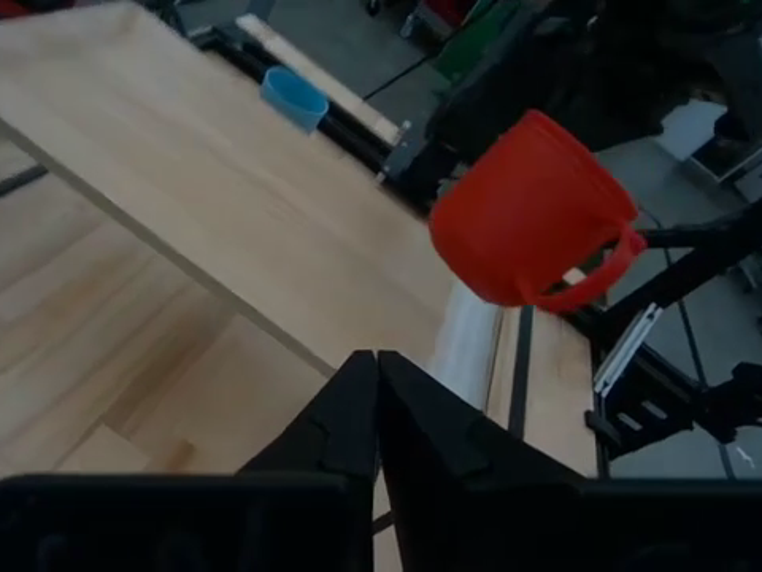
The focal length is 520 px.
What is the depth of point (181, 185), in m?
0.324
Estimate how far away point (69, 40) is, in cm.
35.2
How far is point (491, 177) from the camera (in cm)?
28.1
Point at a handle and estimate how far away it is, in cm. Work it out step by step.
Pixel: (613, 269)
Endpoints: (546, 309), (642, 238)
Apparent size = sqrt((642 - 546)**2 + (309 - 238)**2) = 119 px
Real size ~ 5.6 cm
Distance from the camera = focal length * real size / apparent size = 520 * 5.6 / 119 = 24.5 cm
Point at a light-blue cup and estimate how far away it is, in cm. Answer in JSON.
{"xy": [289, 92], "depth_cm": 59.8}
